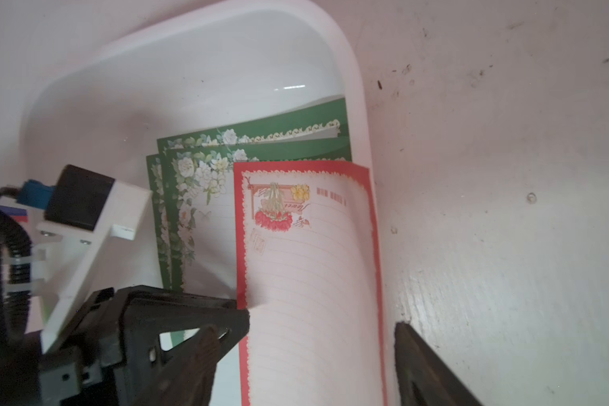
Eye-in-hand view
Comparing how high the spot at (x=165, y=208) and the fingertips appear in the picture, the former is higher.
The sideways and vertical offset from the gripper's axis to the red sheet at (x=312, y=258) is 0.1 cm right and 4.3 cm down.
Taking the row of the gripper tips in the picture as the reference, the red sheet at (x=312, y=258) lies above it.
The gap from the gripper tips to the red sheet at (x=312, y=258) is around 10.1 cm.
